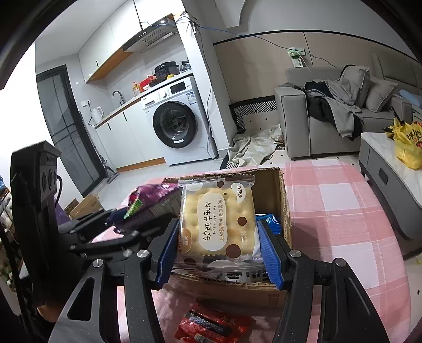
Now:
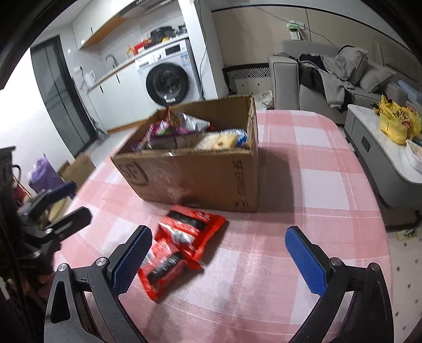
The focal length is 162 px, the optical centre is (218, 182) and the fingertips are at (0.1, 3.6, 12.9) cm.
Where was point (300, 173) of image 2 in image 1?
[331, 252]
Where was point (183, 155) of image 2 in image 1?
[212, 283]
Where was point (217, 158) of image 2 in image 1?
[253, 290]
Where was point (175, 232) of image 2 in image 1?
[199, 337]
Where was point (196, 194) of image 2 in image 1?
[219, 299]
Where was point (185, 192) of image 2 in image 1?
[206, 296]
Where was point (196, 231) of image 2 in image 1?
[221, 338]
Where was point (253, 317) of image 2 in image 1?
out of view
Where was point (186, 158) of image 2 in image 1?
[214, 285]
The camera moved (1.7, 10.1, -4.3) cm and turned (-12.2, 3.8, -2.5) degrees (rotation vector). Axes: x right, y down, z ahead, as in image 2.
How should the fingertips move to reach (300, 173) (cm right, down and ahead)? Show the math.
Same point in image 1: (331, 252)
Lens distortion: too large to triangulate
Estimated depth ≈ 29.4 cm
Right of the camera ≈ 16.3 cm
Down from the camera ≈ -1.8 cm
Offset = (right, down, depth) - fingertips = (16.3, -1.8, 29.4) - (0.1, 3.6, 12.9) = (16.2, -5.4, 16.5) cm
Between the fingers? no
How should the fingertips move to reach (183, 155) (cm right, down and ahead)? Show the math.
Same point in image 1: (212, 283)
Lens distortion: too large to triangulate
Estimated depth ≈ 18.8 cm
Right of the camera ≈ -4.2 cm
Down from the camera ≈ -3.2 cm
Offset = (right, down, depth) - fingertips = (-4.2, -3.2, 18.8) - (0.1, 3.6, 12.9) = (-4.3, -6.8, 5.9) cm
Between the fingers? no
